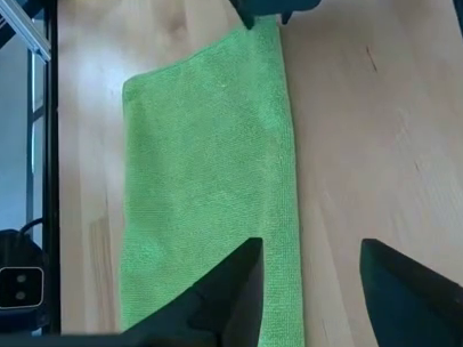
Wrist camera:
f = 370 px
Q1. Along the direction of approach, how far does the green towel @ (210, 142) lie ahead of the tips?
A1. 23.2 cm or so.

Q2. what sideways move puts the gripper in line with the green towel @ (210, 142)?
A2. Roughly 7.6 cm to the left for the green towel @ (210, 142).

